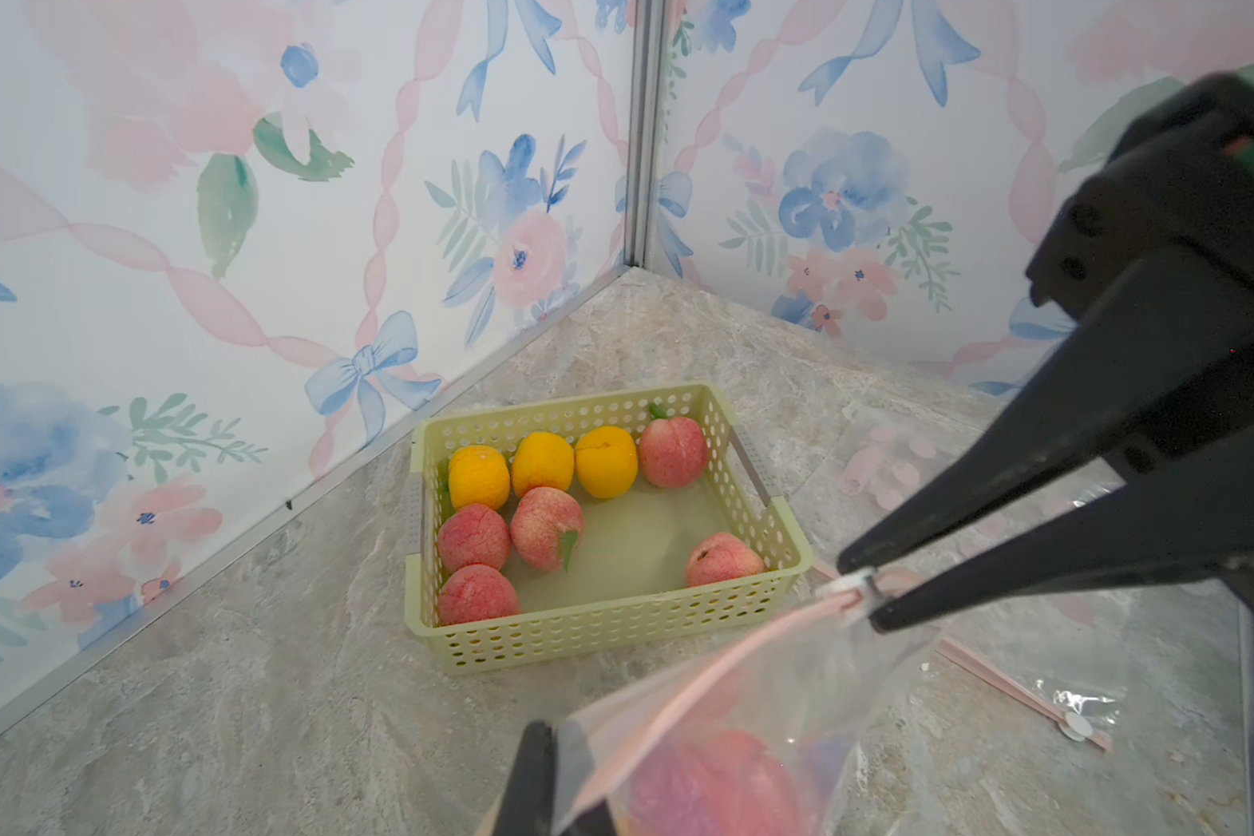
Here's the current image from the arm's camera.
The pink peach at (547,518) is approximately 57 mm in width.
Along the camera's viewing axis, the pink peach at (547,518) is 448 mm out.
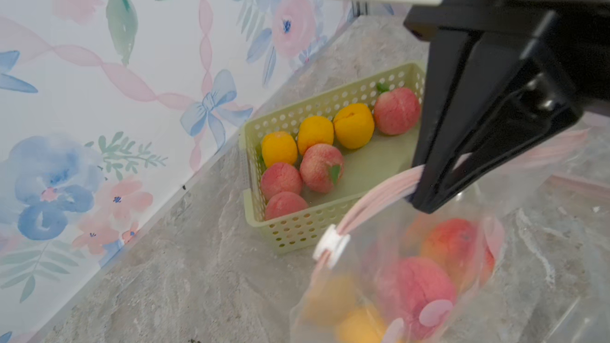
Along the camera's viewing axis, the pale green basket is 481 mm out.
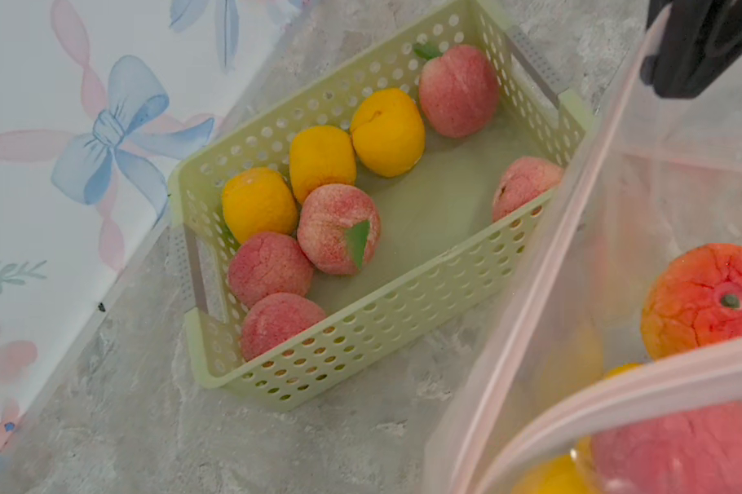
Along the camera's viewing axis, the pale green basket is 461 mm out.
